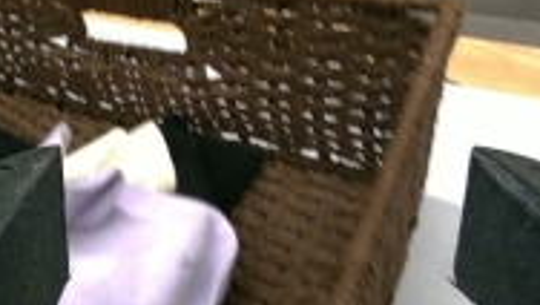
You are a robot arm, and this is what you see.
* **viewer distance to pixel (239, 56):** 0.356 m.
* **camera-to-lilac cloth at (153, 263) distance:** 0.277 m.
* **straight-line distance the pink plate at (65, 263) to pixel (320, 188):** Not found.
